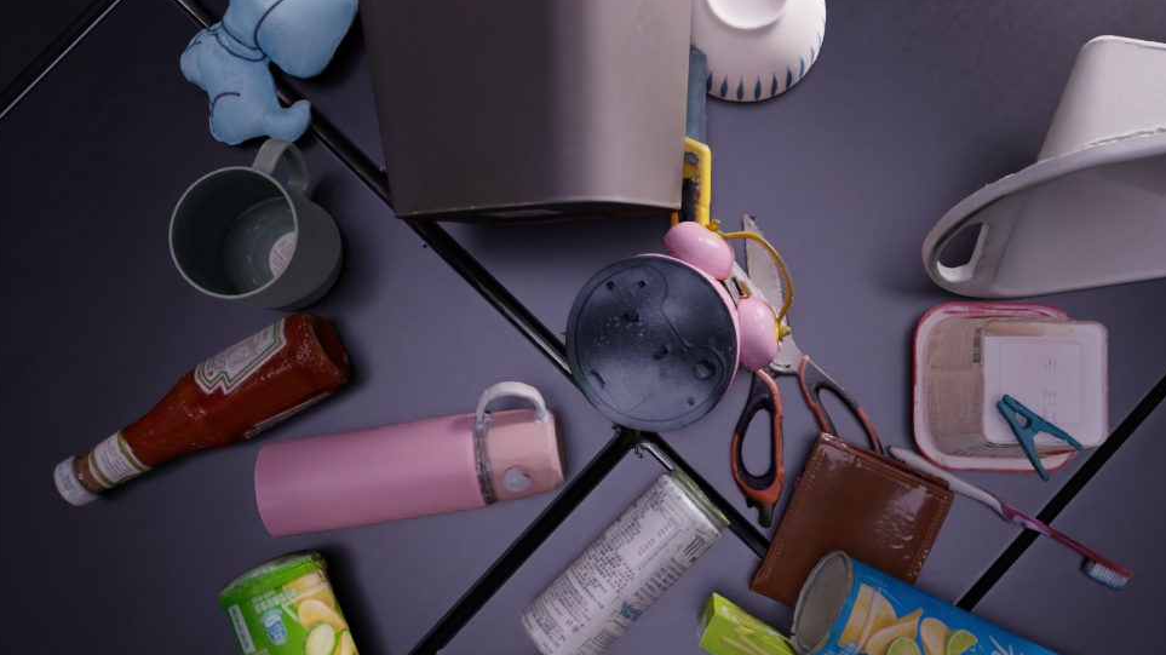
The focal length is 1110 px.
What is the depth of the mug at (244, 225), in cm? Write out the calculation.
Edge pixels: (168, 237), (342, 237)
Real span parallel to the image plane ≈ 11.7 cm
Span in pixels = 342 - 168 = 174 px
Depth = focal length · real span / span in pixels = 1110 · 11.7 / 174 = 74.6 cm
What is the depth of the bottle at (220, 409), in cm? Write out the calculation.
Edge pixels: (58, 489), (340, 339)
Real span parallel to the image plane ≈ 21.9 cm
Span in pixels = √((340 - 58)² + (489 - 339)²) = 319 px
Depth = focal length · real span / span in pixels = 1110 · 21.9 / 319 = 76.2 cm
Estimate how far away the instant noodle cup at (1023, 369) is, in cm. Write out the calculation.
Edge pixels: (912, 386), (1107, 386)
Real span parallel to the image plane ≈ 12.7 cm
Span in pixels = 1107 - 912 = 195 px
Depth = focal length · real span / span in pixels = 1110 · 12.7 / 195 = 72.3 cm
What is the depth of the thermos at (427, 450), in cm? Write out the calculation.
Edge pixels: (255, 498), (557, 430)
Real span parallel to the image plane ≈ 20.8 cm
Span in pixels = √((557 - 255)² + (498 - 430)²) = 310 px
Depth = focal length · real span / span in pixels = 1110 · 20.8 / 310 = 74.5 cm
